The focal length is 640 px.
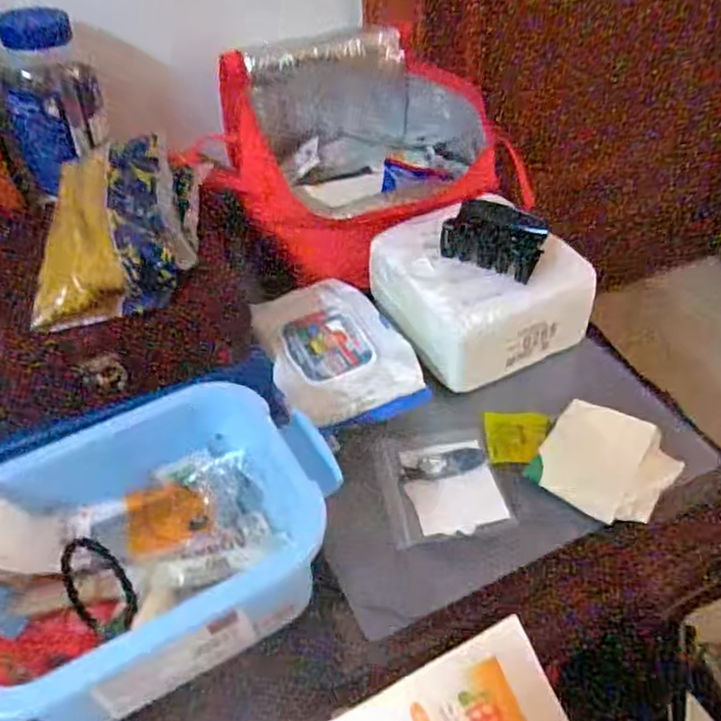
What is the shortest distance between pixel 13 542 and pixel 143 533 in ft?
0.247

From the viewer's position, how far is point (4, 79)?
0.561 meters

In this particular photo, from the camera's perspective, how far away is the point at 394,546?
1.403 ft

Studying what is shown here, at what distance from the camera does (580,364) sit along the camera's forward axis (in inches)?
22.26

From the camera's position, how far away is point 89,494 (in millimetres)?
407

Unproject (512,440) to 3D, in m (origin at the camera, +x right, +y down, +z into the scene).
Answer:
(0.117, 0.062, 0.495)

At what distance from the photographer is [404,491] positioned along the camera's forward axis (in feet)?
1.502

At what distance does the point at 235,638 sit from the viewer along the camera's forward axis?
368 millimetres

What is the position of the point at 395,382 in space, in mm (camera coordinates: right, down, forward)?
(27, 17, 491)

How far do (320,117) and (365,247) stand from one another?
199mm

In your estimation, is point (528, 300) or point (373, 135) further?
point (373, 135)

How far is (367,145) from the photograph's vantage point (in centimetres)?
71.3

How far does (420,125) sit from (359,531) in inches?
19.16

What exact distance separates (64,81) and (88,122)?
0.123 ft

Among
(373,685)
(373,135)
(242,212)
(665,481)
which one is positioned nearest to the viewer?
(373,685)

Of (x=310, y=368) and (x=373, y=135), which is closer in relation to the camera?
(x=310, y=368)

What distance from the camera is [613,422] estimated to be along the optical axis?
17.91 inches

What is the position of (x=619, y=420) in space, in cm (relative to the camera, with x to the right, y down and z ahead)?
(18.3, 4.2, 45.4)

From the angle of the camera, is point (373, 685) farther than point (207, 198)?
No

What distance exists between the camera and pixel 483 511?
449 mm

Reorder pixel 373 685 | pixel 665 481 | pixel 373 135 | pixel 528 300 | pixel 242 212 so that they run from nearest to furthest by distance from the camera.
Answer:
pixel 373 685
pixel 665 481
pixel 528 300
pixel 242 212
pixel 373 135

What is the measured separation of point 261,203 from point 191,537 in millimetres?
297

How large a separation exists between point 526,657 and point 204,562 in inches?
8.36
